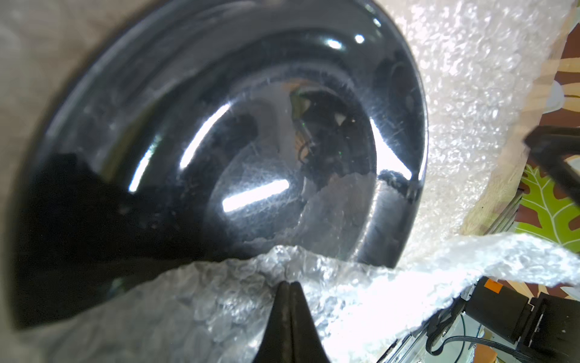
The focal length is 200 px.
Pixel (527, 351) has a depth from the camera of 10 in.
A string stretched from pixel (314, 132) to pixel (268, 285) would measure 3 in.
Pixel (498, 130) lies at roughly 9 in from the camera.
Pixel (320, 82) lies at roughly 4 in from the camera.
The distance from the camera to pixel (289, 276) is 4 in.
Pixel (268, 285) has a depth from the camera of 4 in.
